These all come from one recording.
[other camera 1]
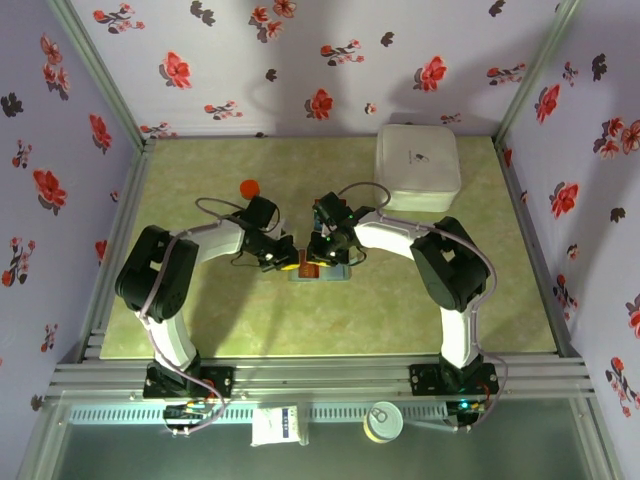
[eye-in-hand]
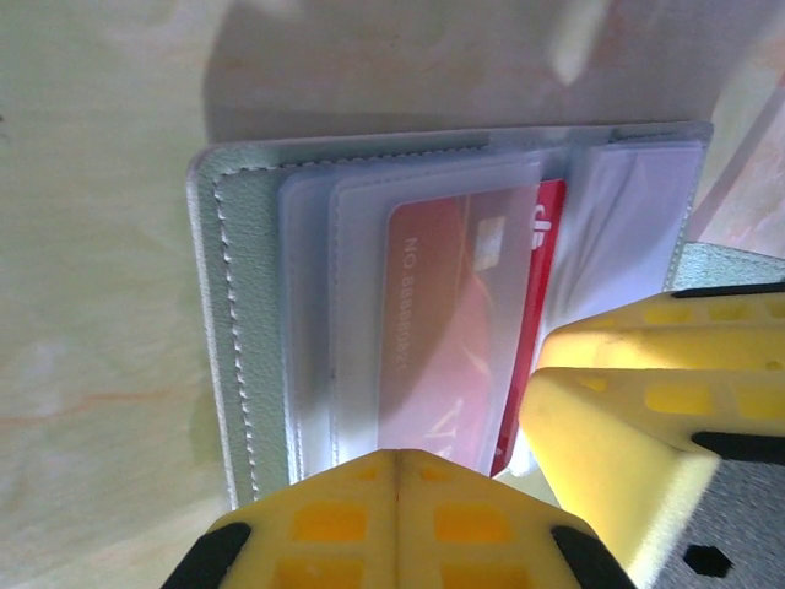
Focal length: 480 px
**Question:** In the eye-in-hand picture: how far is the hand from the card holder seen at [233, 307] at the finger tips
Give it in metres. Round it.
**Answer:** My estimate: 0.04 m.

